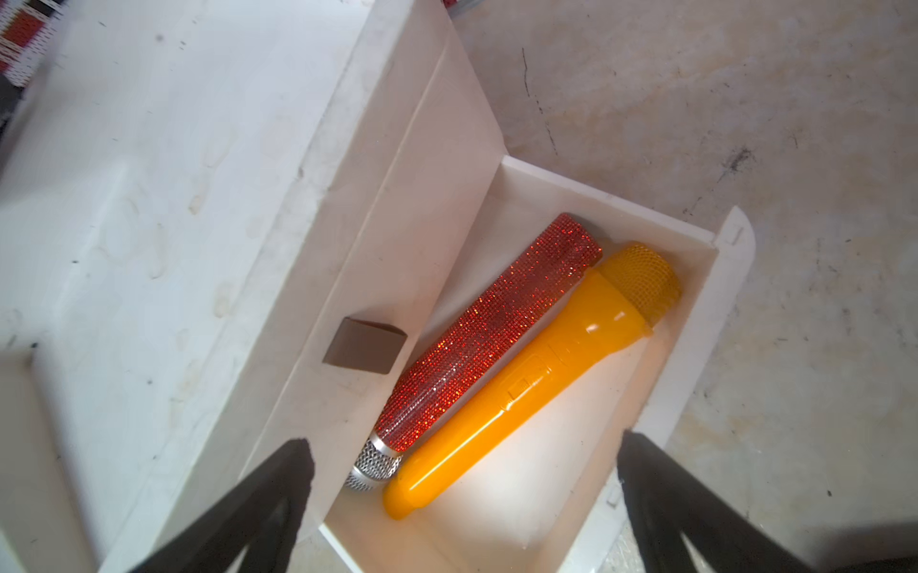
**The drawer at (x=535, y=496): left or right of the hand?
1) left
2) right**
2

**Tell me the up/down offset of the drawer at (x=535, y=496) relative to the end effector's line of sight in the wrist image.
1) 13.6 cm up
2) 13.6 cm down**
2

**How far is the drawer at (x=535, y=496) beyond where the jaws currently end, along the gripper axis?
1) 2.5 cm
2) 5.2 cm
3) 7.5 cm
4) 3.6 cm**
3

